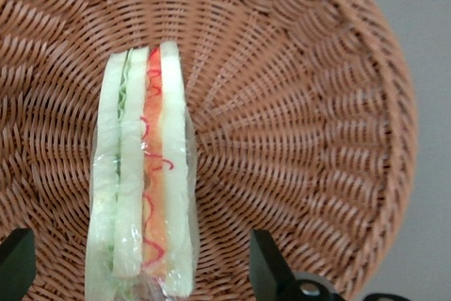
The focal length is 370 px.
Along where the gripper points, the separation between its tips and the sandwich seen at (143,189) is 1.0 centimetres.
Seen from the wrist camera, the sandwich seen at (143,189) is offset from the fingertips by 0.1 centimetres to the left.
